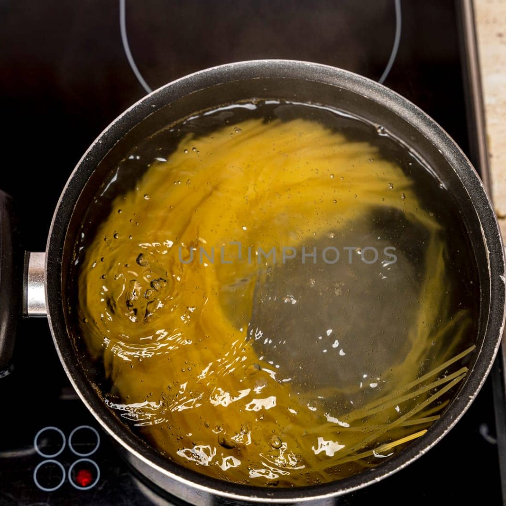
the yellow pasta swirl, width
Approx. 0.179m.
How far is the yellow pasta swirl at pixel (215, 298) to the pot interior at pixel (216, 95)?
Approx. 0.104m.
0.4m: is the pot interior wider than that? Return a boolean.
False
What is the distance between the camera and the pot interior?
Approx. 0.330m.
